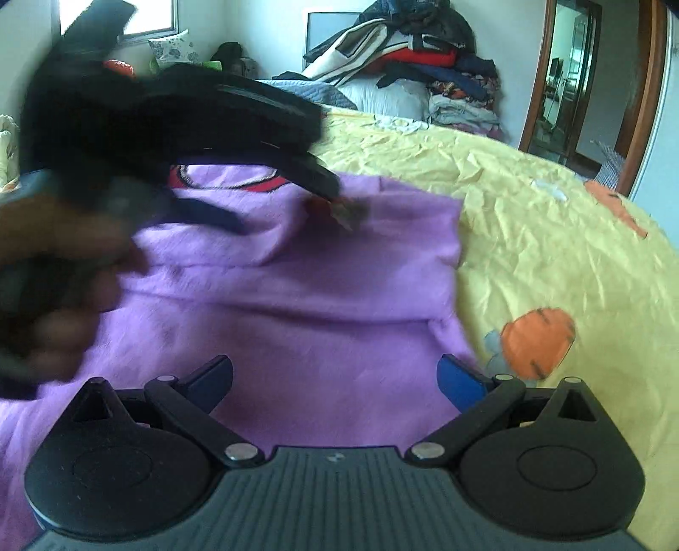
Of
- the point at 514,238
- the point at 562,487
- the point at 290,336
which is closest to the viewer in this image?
the point at 562,487

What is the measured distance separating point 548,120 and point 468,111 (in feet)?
8.703

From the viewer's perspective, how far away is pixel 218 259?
0.215m

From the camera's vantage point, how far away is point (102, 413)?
0.069 m

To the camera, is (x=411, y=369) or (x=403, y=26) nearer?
(x=411, y=369)

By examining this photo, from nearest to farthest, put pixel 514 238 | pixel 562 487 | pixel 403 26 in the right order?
pixel 562 487
pixel 514 238
pixel 403 26

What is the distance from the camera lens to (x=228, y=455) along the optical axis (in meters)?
0.054

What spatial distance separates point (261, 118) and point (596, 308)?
27.5 cm

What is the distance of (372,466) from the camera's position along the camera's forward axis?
5.2 cm

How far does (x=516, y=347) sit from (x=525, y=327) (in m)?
0.021

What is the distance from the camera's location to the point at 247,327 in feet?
0.590

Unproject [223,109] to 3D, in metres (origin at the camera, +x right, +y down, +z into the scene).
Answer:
(-0.043, -0.067, 0.104)

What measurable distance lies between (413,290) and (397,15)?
5.986 ft

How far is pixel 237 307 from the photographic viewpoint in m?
0.190

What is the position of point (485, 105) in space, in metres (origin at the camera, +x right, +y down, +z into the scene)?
(0.888, -1.059, 1.518)

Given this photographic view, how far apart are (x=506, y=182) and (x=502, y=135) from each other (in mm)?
1855

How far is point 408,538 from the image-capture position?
0.114 ft

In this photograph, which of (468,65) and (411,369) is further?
(468,65)

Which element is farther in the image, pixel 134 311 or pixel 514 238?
pixel 514 238

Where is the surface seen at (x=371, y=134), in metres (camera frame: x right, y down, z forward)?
(0.056, -0.235, 0.460)

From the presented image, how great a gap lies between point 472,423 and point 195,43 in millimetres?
3038

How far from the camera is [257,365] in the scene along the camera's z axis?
163mm

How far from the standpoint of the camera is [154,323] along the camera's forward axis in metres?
0.177
